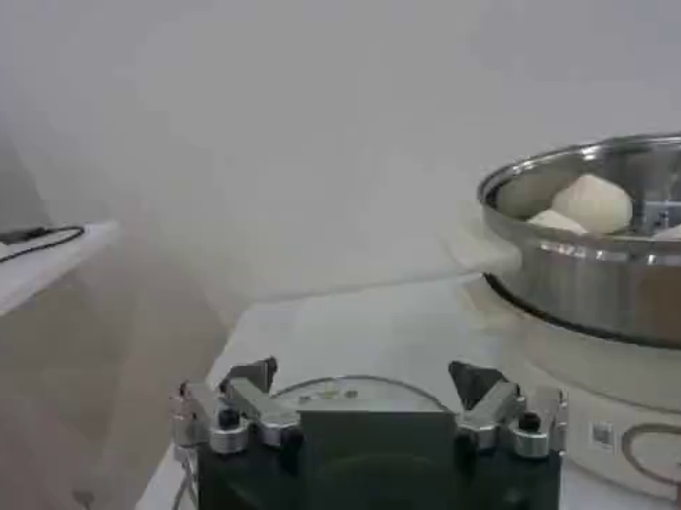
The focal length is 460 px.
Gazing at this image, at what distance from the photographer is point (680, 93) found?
608 mm

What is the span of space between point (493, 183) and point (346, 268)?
1.256 feet

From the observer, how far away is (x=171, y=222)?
0.802 m

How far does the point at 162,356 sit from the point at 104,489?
44.9 cm

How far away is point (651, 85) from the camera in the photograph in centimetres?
61.1

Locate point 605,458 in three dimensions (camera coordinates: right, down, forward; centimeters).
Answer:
(20.5, 15.8, 35.0)

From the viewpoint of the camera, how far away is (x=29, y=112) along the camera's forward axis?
2.497ft

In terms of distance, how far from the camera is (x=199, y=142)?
29.15 inches

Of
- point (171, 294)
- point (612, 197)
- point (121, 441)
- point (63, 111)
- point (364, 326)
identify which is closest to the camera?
point (612, 197)

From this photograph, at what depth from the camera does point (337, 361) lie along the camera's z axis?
23.91 inches

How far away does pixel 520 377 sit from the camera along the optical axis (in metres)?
0.411

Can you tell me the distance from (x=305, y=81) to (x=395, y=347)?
1.342 feet

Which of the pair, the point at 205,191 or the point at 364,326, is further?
the point at 205,191

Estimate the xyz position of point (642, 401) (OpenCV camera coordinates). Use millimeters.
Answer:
(210, 102, 314)

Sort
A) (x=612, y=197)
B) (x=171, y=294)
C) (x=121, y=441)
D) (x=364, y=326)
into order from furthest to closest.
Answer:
(x=121, y=441), (x=171, y=294), (x=364, y=326), (x=612, y=197)

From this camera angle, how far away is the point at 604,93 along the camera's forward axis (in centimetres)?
62.4

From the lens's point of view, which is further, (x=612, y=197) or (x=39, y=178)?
(x=39, y=178)

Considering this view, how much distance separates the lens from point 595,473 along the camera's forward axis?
1.241ft

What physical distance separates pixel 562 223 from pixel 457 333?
8.85 inches

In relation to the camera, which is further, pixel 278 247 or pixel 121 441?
pixel 121 441

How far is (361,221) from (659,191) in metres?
0.412

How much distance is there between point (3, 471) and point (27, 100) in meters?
0.913

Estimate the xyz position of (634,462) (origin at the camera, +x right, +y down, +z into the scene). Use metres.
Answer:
(0.218, 0.154, 0.335)
